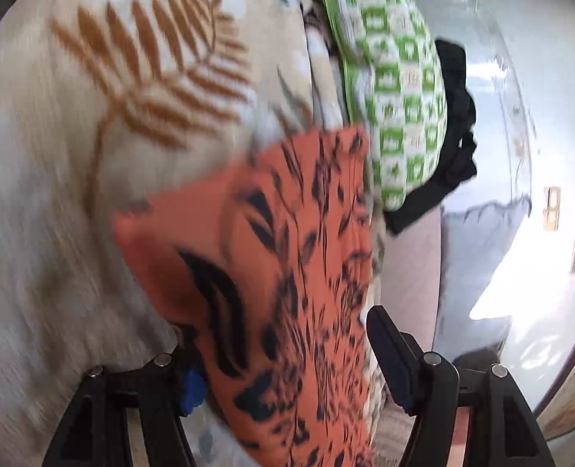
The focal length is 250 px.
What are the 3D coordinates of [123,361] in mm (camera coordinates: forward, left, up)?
(71, 64, -48)

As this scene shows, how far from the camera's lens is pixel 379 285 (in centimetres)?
57.0

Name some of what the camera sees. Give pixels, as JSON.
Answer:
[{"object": "leaf-patterned fleece blanket", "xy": [53, 168]}]

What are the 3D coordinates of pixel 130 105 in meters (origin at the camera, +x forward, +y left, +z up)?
(0.076, 0.063, 0.052)

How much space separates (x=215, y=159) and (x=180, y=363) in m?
0.101

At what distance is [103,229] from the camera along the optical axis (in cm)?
6.9

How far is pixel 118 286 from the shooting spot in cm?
7.4

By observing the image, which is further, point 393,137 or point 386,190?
point 386,190

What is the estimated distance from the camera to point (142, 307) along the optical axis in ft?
0.274

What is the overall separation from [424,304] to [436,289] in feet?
0.216

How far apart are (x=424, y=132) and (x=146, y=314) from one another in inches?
16.20

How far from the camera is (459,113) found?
0.420 meters

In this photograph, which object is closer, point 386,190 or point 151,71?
point 151,71

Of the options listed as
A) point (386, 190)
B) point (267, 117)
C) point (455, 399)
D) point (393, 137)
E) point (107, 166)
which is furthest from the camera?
point (386, 190)

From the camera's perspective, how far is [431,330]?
2.183 ft

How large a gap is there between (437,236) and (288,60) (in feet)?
1.827

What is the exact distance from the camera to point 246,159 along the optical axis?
0.492ft

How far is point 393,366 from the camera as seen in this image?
3.07 inches
